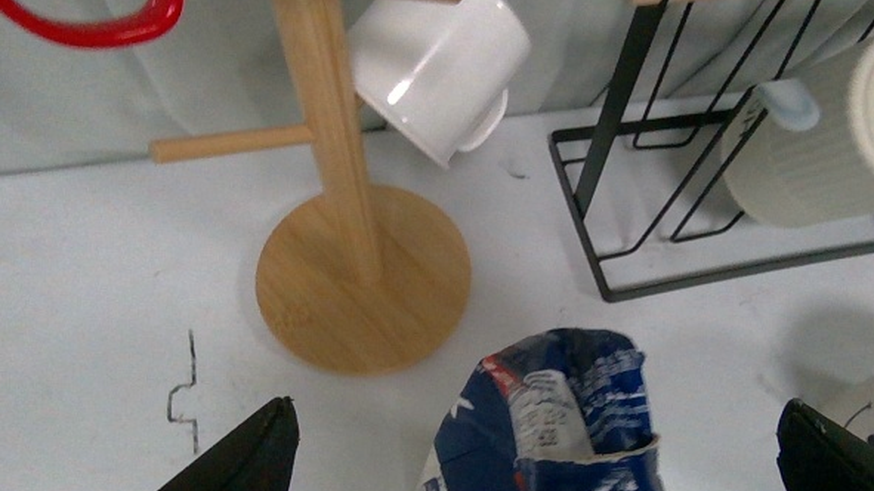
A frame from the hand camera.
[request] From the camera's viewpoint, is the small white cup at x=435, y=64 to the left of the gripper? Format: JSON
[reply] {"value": true}
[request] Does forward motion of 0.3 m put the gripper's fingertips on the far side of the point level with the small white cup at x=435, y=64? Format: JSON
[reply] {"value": true}
